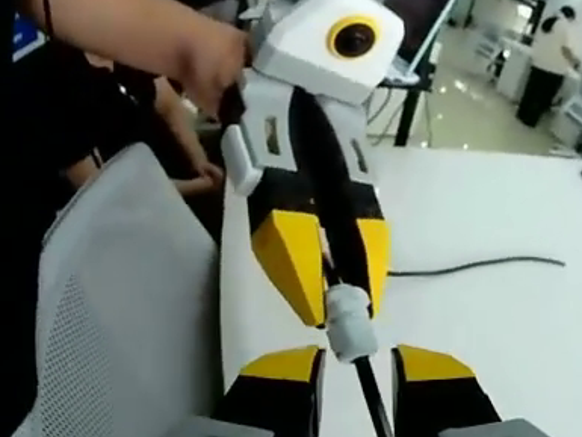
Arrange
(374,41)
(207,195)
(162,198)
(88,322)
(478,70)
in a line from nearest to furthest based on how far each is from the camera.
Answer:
1. (374,41)
2. (88,322)
3. (162,198)
4. (207,195)
5. (478,70)

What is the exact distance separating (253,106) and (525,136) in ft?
10.902

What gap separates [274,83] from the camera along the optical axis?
0.156m

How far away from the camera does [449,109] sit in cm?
267.3

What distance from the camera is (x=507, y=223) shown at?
46.0 centimetres

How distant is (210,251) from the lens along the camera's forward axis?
40.0 cm

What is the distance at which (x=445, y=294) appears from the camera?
361 millimetres

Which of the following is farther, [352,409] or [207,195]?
[207,195]

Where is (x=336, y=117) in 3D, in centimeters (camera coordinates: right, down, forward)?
(2.4, -5.5, 16.7)

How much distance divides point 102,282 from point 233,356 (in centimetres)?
14.6

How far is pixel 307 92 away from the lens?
16.7 cm

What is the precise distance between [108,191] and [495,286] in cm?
47.0

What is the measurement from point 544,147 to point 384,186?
2979 millimetres

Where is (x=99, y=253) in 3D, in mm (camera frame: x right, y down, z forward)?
(-169, 33, 243)

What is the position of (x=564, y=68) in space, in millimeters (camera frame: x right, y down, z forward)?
(2611, -1445, 2000)

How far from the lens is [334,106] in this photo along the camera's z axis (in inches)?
6.69

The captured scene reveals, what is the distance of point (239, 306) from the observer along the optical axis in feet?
1.131

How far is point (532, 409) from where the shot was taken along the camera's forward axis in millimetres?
235

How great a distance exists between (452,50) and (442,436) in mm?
5209

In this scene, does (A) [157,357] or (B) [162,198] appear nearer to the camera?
(A) [157,357]

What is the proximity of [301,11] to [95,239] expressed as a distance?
0.239m

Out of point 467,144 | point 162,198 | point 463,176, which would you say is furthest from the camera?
point 467,144

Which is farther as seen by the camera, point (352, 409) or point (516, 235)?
point (516, 235)
